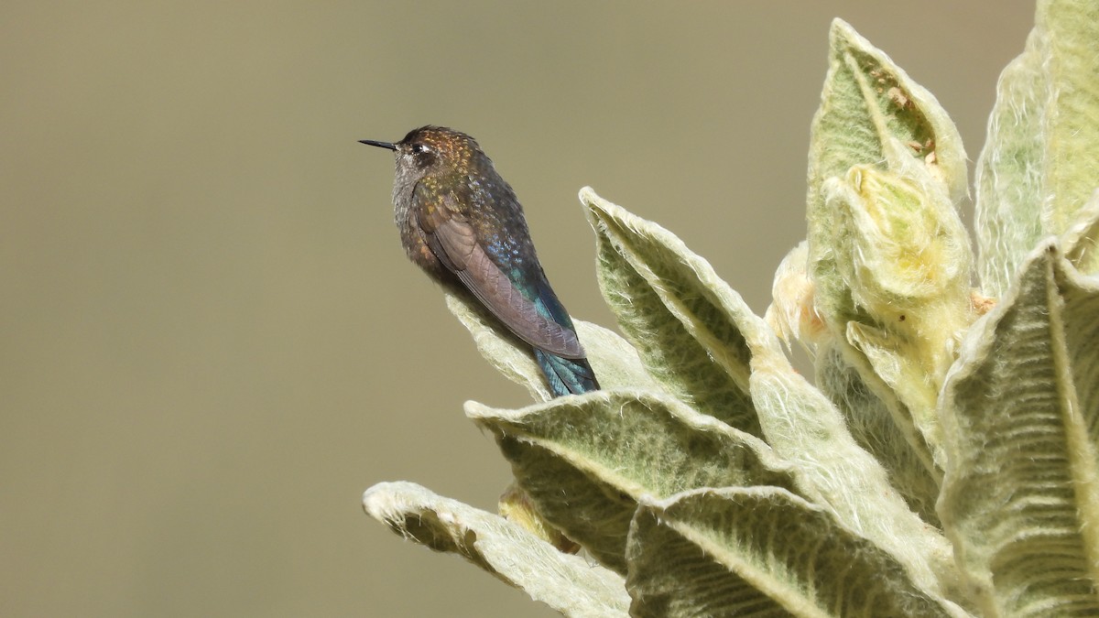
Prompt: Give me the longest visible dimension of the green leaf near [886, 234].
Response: 5.2 in.

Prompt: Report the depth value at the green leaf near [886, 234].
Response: 19.2 in.

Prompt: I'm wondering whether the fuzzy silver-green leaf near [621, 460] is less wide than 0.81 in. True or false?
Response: False.

